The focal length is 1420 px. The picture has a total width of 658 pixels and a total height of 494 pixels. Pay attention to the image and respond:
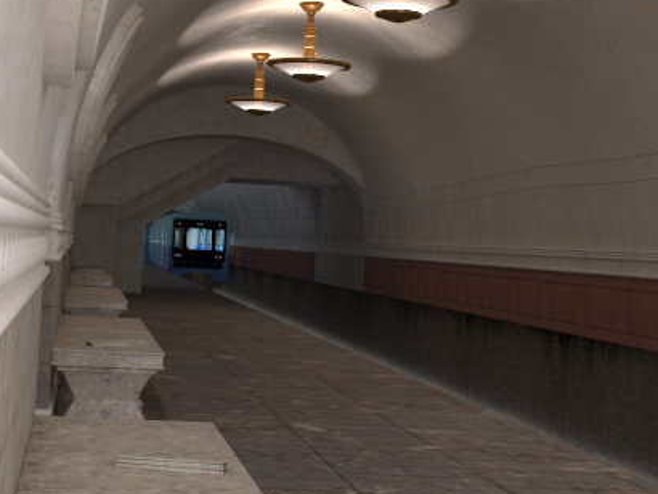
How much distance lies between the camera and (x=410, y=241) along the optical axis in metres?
23.9

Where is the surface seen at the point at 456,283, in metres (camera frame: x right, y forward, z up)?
(1.83, 21.01, -0.51)

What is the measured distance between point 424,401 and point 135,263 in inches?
714

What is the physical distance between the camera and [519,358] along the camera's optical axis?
18.3 metres

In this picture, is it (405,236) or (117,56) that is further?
(405,236)

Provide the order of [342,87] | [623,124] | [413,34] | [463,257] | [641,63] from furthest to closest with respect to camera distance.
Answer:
1. [342,87]
2. [463,257]
3. [413,34]
4. [623,124]
5. [641,63]

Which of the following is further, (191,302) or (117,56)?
(191,302)

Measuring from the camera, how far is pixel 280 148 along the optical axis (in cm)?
2894

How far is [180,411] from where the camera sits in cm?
940

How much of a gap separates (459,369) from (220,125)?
25.0 ft

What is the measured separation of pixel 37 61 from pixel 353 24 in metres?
15.4

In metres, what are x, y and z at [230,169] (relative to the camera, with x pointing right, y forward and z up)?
(-2.00, 28.76, 1.57)

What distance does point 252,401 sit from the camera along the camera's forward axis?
33.5 feet

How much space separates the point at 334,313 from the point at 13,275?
28.7 meters

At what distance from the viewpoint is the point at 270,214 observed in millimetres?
40611

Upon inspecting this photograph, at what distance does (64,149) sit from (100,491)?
430cm

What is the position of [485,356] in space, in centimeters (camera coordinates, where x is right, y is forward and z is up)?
(210, 1980, -147)

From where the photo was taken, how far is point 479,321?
66.2 ft

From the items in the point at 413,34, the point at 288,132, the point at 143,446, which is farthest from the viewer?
the point at 288,132

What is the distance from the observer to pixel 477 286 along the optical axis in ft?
65.4

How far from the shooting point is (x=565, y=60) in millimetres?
14376

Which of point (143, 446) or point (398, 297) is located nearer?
point (143, 446)

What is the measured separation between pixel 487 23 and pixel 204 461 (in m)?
11.9
